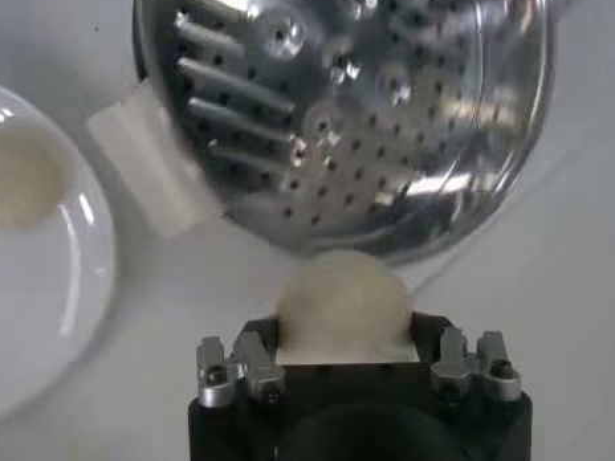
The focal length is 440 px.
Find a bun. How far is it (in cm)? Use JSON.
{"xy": [345, 305], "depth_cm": 23.2}
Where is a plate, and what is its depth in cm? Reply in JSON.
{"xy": [81, 266], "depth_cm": 41.1}
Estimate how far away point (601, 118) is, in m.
0.697
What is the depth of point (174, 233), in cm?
26.8
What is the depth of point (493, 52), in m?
0.375
